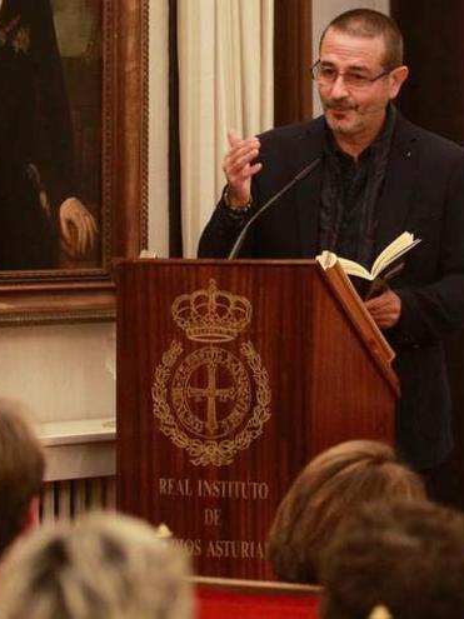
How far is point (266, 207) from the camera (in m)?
8.612
